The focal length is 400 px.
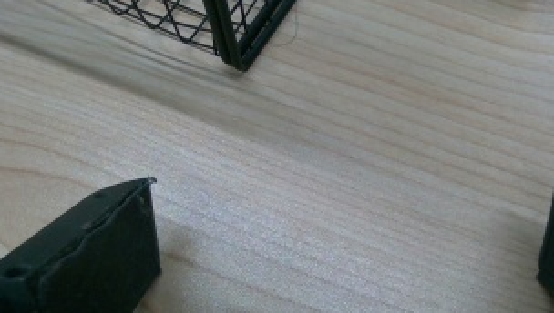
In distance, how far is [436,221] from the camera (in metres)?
0.097

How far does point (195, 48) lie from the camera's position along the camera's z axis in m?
0.131

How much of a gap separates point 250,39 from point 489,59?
0.076 meters

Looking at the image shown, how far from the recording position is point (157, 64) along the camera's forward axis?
0.129 meters

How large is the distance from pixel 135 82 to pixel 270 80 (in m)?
0.042

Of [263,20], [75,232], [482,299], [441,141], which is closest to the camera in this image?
[75,232]

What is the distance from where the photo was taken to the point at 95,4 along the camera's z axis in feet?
0.474

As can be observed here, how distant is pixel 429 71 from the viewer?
119mm

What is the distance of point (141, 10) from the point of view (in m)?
0.140

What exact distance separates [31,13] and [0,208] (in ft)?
0.238

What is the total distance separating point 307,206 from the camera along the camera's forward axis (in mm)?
102

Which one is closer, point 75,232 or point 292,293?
point 75,232

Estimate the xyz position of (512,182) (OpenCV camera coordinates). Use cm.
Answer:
(6.3, 0.7, 10.0)

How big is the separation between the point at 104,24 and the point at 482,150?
127 millimetres

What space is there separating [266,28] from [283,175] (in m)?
0.053

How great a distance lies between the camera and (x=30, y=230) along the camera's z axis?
106mm

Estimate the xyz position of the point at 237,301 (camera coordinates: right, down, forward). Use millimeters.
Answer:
(-9, 34, 93)

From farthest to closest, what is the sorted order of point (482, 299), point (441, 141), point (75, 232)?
point (441, 141), point (482, 299), point (75, 232)

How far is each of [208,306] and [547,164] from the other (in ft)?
0.314

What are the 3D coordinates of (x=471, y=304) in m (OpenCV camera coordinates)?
(0.045, 0.034, 0.087)

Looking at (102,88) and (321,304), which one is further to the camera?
(102,88)

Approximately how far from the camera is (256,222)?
10.1 centimetres
